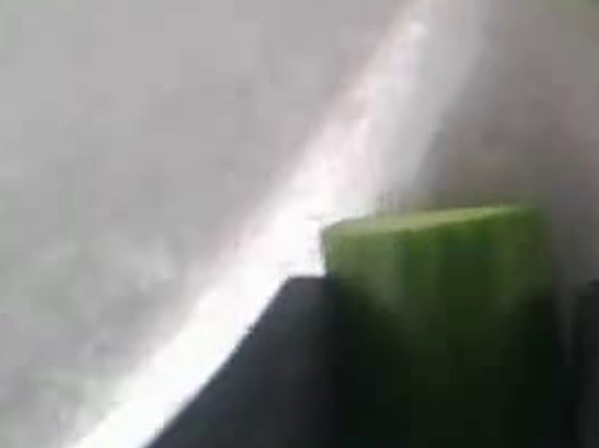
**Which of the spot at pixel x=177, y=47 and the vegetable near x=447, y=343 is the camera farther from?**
the spot at pixel x=177, y=47

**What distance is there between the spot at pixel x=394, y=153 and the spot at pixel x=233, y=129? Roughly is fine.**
~0.02 m

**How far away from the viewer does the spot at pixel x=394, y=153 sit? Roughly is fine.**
~0.14 m

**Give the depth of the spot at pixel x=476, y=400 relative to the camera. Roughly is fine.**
~0.11 m

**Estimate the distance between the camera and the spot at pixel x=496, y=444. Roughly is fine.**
~0.11 m

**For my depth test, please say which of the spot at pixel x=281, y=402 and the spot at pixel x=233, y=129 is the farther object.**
the spot at pixel x=233, y=129

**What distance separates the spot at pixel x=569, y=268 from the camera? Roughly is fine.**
~0.14 m

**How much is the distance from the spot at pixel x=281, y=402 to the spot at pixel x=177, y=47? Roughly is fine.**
~0.07 m

